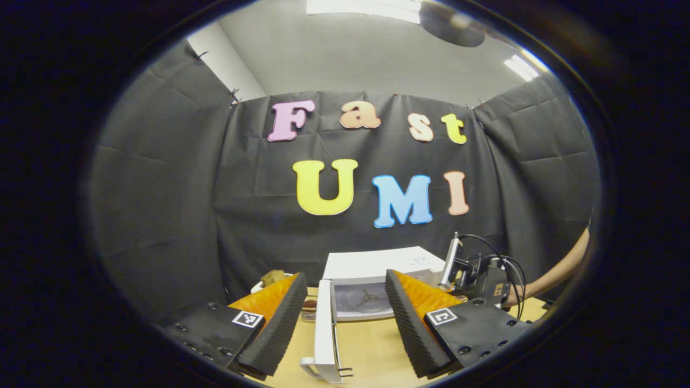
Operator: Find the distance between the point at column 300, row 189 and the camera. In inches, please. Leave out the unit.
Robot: 33.9
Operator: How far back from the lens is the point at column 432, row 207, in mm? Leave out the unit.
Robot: 909
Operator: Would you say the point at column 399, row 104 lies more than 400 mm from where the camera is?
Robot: Yes
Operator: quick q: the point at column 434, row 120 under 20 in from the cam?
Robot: No
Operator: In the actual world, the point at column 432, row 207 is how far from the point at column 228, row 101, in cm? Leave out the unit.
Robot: 158.5
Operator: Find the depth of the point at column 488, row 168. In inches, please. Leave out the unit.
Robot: 35.2
